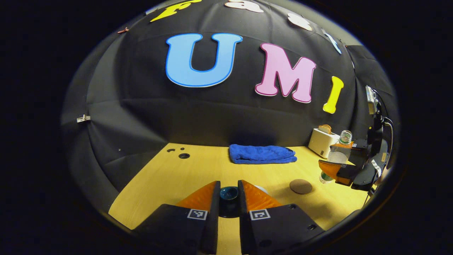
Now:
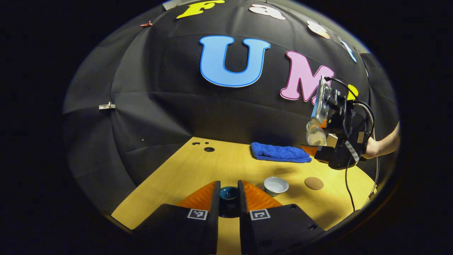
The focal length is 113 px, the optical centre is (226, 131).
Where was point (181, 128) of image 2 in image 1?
[154, 135]
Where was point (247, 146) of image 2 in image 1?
[226, 149]
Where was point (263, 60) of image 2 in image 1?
[234, 55]
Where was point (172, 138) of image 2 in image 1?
[149, 146]
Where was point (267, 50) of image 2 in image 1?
[239, 43]
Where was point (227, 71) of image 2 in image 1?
[194, 70]
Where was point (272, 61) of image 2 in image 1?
[244, 55]
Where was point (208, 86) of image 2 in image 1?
[177, 88]
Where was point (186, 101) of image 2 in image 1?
[156, 106]
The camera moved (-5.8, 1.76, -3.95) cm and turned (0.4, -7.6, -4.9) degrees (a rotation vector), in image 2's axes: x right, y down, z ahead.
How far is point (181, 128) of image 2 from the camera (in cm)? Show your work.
Same point in image 1: (154, 135)
Lens distortion: too large to triangulate
Estimated depth: about 62.6 cm
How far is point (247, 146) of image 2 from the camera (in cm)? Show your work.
Same point in image 1: (226, 149)
Lens distortion: small
With the camera's turn undone = (226, 149) rotated by (-0.4, 7.6, 4.9) degrees = (239, 151)
Parallax in x = 239 - 247 = -8 px, too small to triangulate
Estimated depth: about 65.4 cm
